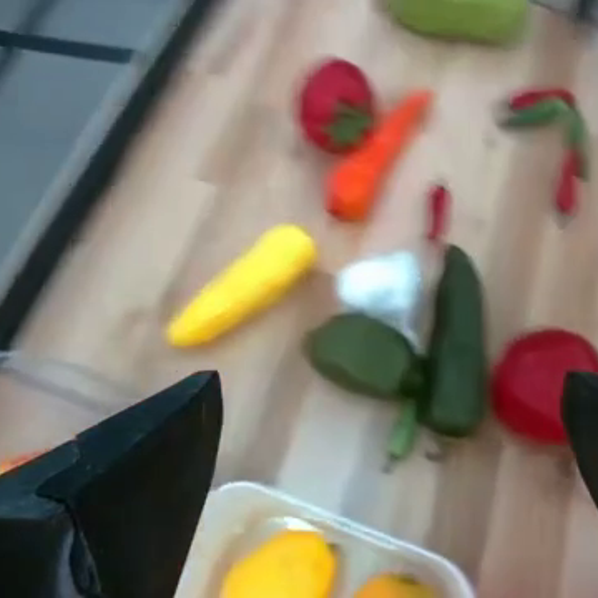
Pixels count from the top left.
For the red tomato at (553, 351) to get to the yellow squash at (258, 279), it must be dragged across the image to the left.
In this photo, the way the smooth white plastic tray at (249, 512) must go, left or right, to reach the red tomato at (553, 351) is right.
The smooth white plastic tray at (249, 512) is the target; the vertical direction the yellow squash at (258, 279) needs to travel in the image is down.
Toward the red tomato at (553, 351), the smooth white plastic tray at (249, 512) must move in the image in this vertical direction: up.
